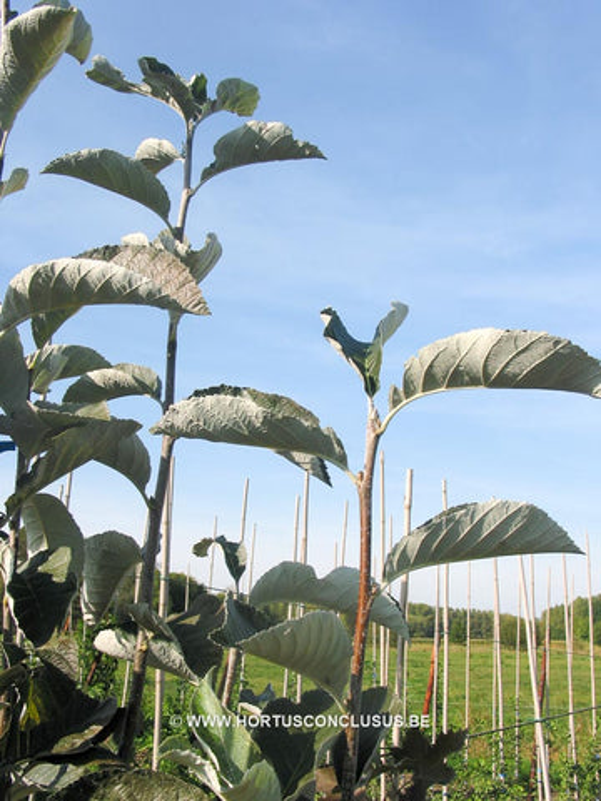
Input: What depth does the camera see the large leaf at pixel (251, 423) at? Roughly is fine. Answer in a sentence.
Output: The range from the camera to the large leaf at pixel (251, 423) is 40 inches.
